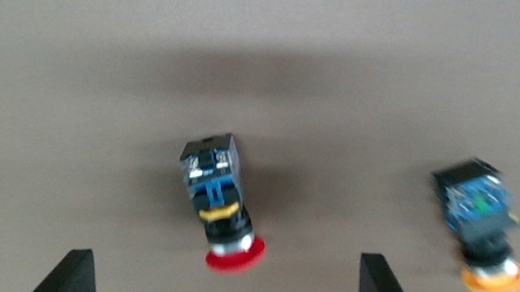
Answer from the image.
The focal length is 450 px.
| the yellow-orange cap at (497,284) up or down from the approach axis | down |
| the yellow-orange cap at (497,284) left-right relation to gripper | right |
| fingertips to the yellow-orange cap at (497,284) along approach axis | 4.2 in |
